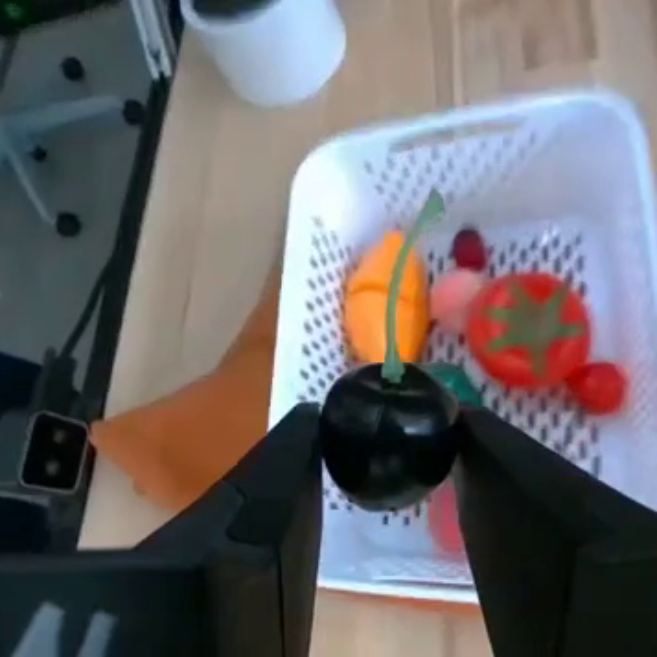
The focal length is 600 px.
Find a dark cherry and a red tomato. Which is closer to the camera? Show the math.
Dark cherry: pixel (389, 429), depth: about 9.4 cm
Red tomato: pixel (529, 326), depth: about 25.7 cm
Depths: 9.4 < 25.7
Closer: dark cherry
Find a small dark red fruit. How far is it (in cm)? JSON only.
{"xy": [470, 253], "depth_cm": 30.8}
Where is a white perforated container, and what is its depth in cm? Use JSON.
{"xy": [536, 162], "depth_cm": 27.8}
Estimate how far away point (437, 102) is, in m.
0.391
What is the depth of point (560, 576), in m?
0.062
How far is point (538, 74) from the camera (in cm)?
37.3
